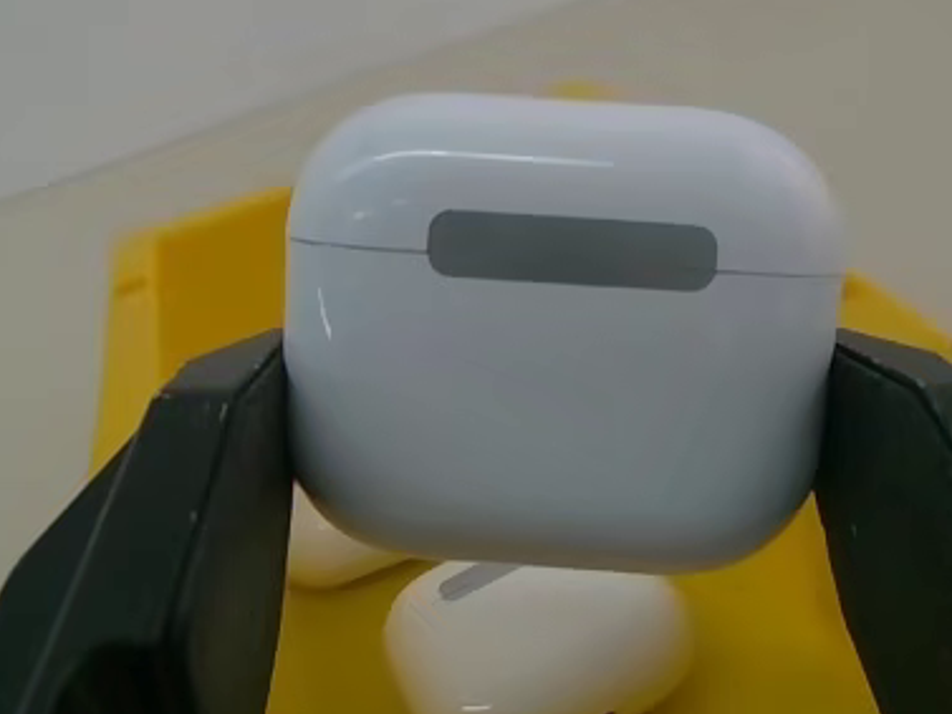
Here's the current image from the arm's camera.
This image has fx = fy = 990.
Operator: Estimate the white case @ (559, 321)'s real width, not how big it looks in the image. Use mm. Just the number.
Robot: 48
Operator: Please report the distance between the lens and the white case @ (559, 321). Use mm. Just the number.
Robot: 85
